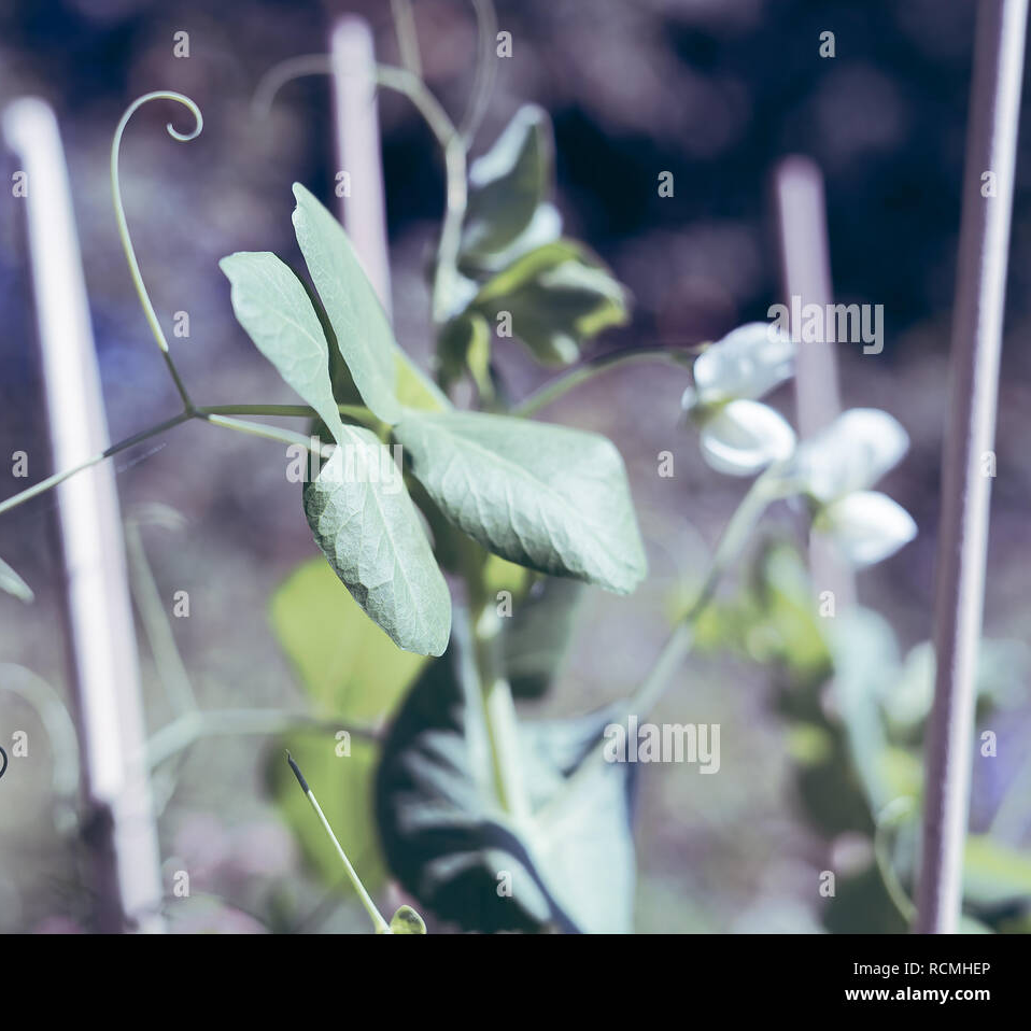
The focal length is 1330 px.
Q1. Looking at the picture, what's the actual width of the green leaf near (484, 841) (m)? A rough figure will do.
A1. 0.05

Q2. Can I get the width of the wooden stake near (87, 546) (m)? A rough figure will do.
A2. 0.01

Q3. nearer the camera? the tendril near (122, 215) or the green leaf near (484, 841)
A3. tendril

